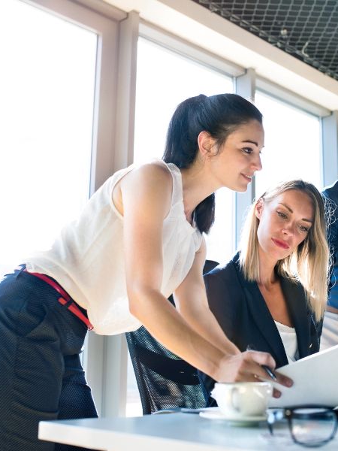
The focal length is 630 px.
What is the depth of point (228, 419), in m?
0.767
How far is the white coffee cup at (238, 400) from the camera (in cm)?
78.2
